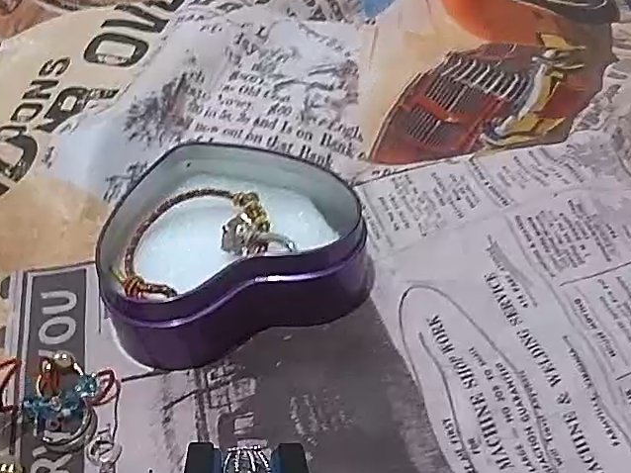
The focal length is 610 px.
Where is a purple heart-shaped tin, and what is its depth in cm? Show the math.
Position in the image: (253, 304)
Edges: (98, 287), (358, 198)
Size in pixels = sqrt((358 - 98)**2 + (287 - 198)**2) = 275 px
True size ~ 10.1 cm
Distance from the camera = focal length * true size / size in pixels = 610 * 10.1 / 275 = 22.4 cm
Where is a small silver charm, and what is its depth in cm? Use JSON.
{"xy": [247, 467], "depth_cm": 18.1}
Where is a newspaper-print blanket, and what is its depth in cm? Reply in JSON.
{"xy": [550, 293], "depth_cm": 21.1}
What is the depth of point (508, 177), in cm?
26.3
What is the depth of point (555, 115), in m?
0.309
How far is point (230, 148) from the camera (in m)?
0.258
